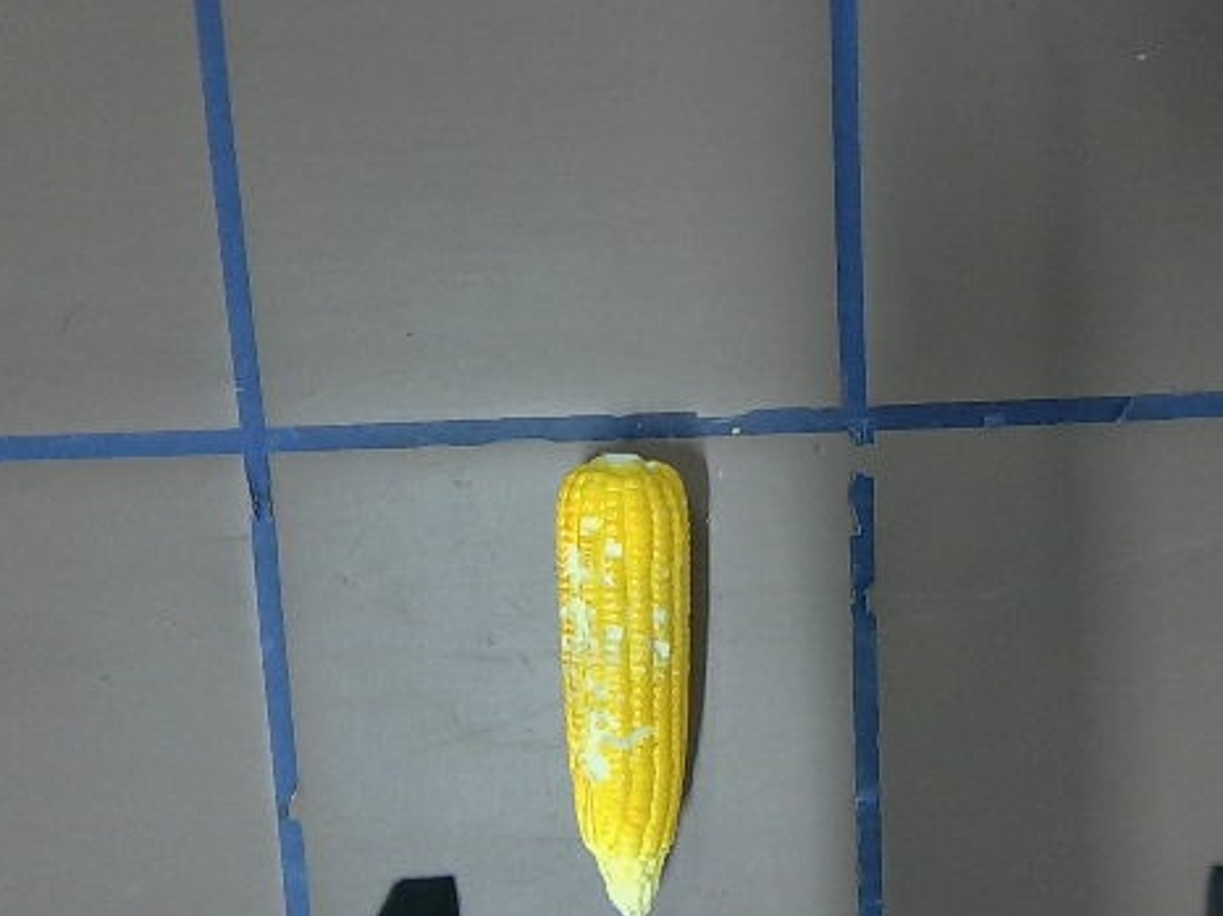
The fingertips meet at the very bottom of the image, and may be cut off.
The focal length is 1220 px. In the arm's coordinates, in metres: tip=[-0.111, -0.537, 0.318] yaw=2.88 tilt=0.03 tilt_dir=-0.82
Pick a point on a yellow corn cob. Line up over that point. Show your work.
Yellow corn cob: pixel (625, 539)
Going straight down, the gripper lands at: (785, 528)
Gap right in the image ≈ -0.058 m
Gap up in the image ≈ 0.004 m
Image right, in the arm's axes = (cos(yaw), sin(yaw)) = (cos(2.88), sin(2.88)) = (-0.966, 0.259)
Image up, in the arm's axes = (-sin(yaw), cos(yaw)) = (-0.259, -0.966)
Move = gap right × image right + gap up × image up = -0.058 × (-0.966, 0.259) + 0.004 × (-0.259, -0.966) = (0.055, -0.019) m
Target = tip + move = (-0.111, -0.537) + (0.055, -0.019) = (-0.056, -0.556) m
Distance to move = √(0.055² + (-0.019)²) = 0.058 m
Already lined up (within 0.02 m)? 0.058 ≥ 0.02, so no
